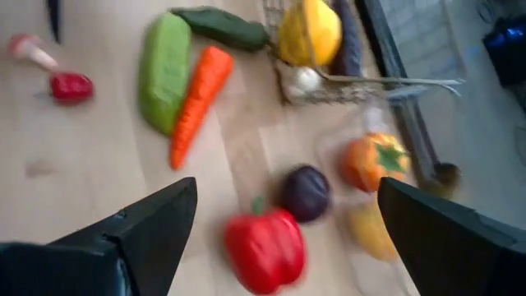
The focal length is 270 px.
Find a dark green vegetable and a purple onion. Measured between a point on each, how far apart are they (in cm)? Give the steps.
Dark green vegetable: pixel (220, 27), depth ≈ 31.7 cm
Purple onion: pixel (305, 190), depth ≈ 29.4 cm
Gap in the image plane ≈ 21.3 cm
Depth gap = 31.7 − 29.4 = 2.3 cm
Distance = √(gap in the image plane² + depth gap²) = √(21.3² + 2.3²) = 21.4 cm
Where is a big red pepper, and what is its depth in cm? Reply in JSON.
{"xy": [265, 247], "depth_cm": 23.8}
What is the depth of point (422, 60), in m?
0.421
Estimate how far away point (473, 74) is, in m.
1.781
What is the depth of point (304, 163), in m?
0.355
